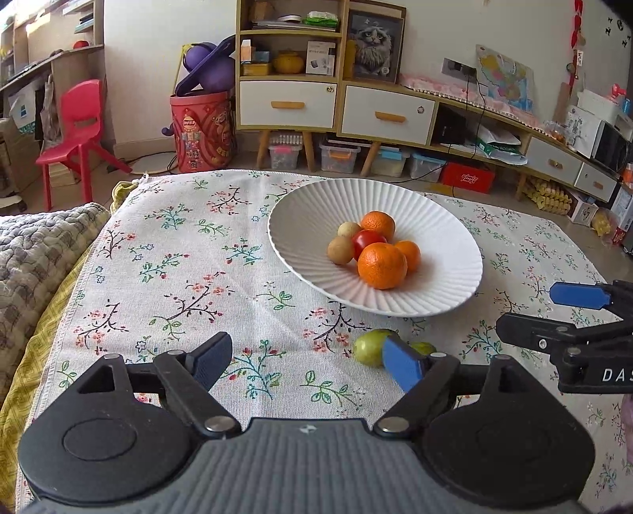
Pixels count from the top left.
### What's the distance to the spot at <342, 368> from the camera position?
The depth is 20.5 centimetres.

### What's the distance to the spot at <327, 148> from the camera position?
The depth is 113.0 centimetres.

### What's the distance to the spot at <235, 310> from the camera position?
The depth is 23.5 centimetres.

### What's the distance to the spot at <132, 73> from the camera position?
The depth is 100.5 centimetres.

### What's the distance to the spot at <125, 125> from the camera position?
The depth is 118.9 centimetres.

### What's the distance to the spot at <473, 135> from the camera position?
The depth is 108.7 centimetres.

